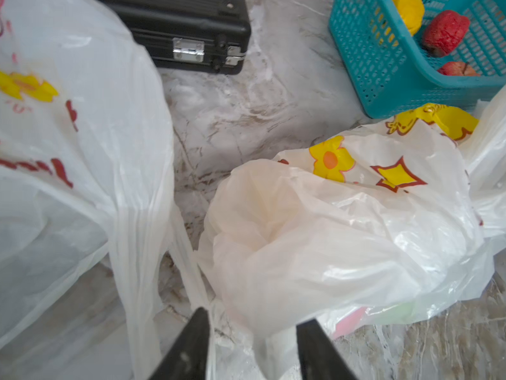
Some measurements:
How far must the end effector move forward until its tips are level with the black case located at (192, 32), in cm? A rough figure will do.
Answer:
I'd say 21 cm.
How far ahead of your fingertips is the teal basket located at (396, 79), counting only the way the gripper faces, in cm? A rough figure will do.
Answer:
23 cm in the pointing direction.
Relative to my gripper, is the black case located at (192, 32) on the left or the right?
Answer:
That's left.
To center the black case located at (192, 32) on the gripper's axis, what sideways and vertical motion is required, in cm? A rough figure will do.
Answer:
It's 6 cm to the left and 13 cm up in the gripper's frame.
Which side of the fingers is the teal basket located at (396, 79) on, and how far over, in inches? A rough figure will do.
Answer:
7 in to the right, more or less.
